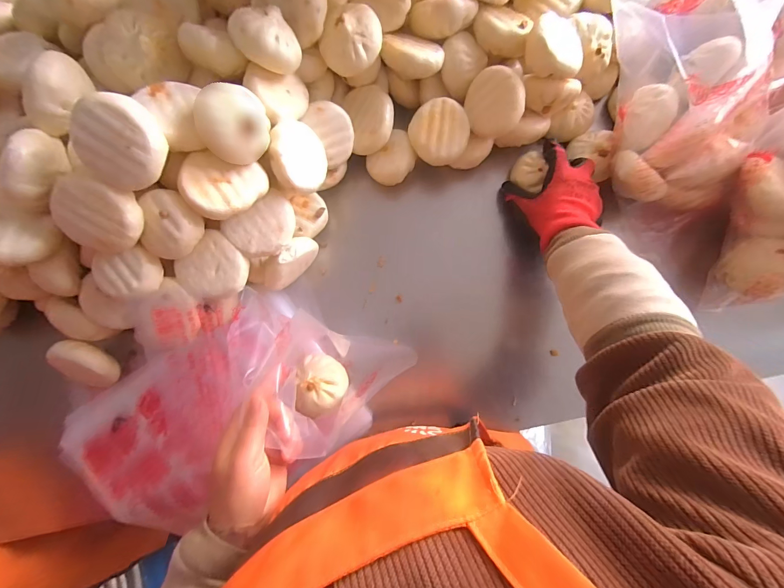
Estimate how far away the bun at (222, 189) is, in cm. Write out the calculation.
Edges: (177, 185), (269, 185)
Real size ~ 10.0 cm
Size in pixels = 269 - 177 = 92 px
Focal length ~ 350 px
Distance from the camera = focal length * real size / size in pixels = 350 * 10.0 / 92 = 38.0 cm
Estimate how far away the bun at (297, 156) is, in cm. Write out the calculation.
Edges: (298, 121), (298, 192)
Real size ~ 8.5 cm
Size in pixels = 192 - 121 = 71 px
Distance from the camera = focal length * real size / size in pixels = 350 * 8.5 / 71 = 41.9 cm
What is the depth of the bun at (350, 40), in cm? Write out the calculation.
Edges: (350, 2), (350, 77)
Real size ~ 8.5 cm
Size in pixels = 77 - 2 = 75 px
Distance from the camera = focal length * real size / size in pixels = 350 * 8.5 / 75 = 39.7 cm
